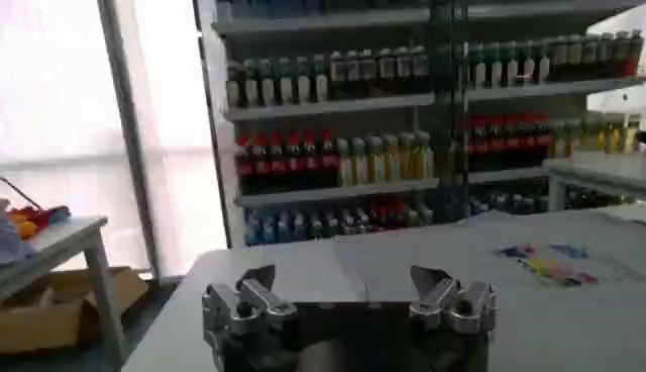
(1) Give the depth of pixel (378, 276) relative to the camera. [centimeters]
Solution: That's 51.5 centimeters.
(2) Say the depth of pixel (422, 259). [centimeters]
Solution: 55.9 centimeters, roughly.
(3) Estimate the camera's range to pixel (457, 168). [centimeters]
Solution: It's about 134.6 centimeters away.
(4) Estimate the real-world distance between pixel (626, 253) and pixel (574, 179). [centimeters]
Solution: They're about 83.8 centimeters apart.
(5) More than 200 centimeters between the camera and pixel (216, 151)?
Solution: no
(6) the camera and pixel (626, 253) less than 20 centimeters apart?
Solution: no
